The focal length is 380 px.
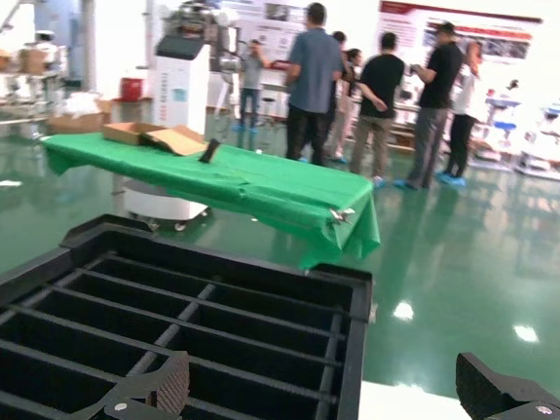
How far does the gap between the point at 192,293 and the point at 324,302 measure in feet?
0.56

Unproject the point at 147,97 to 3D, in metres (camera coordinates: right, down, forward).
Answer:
(-2.545, -2.158, 7.369)

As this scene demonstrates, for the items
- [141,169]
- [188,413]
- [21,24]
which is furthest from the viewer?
[21,24]

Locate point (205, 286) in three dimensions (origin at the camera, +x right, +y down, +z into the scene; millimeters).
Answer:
(-97, 99, 503)

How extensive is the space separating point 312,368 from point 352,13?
7.04m

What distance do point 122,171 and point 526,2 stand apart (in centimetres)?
708.5

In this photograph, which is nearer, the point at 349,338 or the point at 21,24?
the point at 349,338

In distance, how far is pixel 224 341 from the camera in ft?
1.33

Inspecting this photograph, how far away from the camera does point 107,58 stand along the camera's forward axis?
263.99 inches

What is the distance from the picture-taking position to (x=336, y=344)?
42.4cm

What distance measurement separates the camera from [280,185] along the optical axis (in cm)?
101.4

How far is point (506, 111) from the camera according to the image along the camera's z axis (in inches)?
219.73

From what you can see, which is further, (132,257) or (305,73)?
(305,73)

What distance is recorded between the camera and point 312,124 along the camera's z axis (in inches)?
132.70

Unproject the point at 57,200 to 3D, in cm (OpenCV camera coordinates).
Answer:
(-165.3, -7.3, 287.9)

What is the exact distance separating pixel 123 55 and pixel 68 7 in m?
1.05

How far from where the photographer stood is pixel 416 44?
20.537ft

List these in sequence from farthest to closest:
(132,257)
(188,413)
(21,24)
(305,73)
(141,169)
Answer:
1. (21,24)
2. (305,73)
3. (141,169)
4. (132,257)
5. (188,413)

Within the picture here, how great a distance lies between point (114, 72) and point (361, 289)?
7513mm

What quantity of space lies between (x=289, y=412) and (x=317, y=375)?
0.05 meters

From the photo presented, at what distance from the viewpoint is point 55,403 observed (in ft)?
1.12

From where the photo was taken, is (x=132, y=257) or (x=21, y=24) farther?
(x=21, y=24)

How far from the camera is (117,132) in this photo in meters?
1.38
